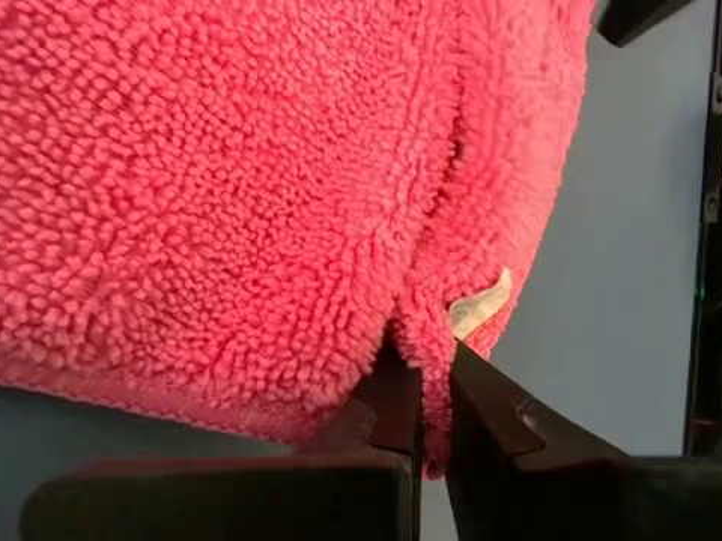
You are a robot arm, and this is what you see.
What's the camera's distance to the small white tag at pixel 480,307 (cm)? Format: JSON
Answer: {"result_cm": 10.4}
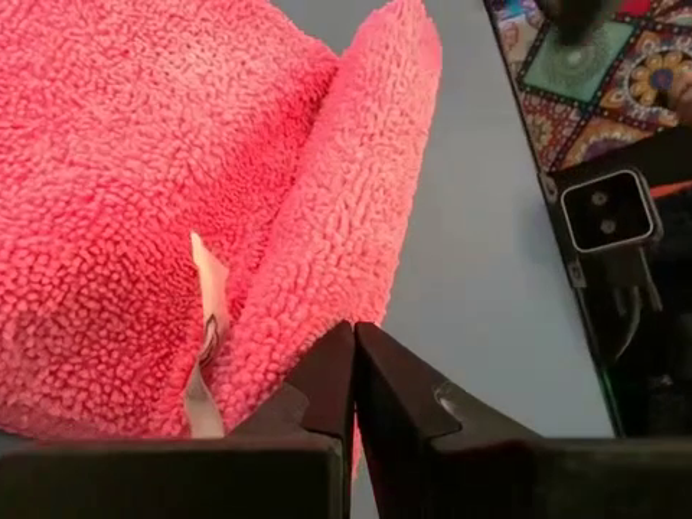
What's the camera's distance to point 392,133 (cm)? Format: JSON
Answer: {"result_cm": 13.6}
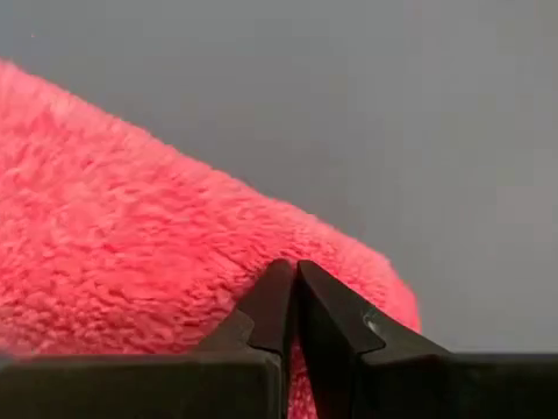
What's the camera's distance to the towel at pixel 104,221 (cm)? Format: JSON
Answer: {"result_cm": 8.8}
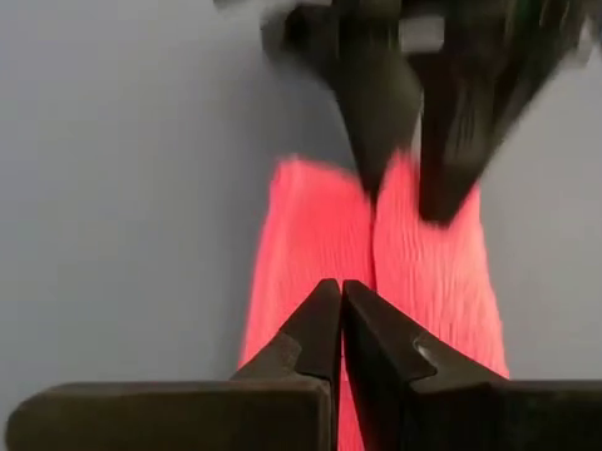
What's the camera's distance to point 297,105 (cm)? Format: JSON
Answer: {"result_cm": 20.1}
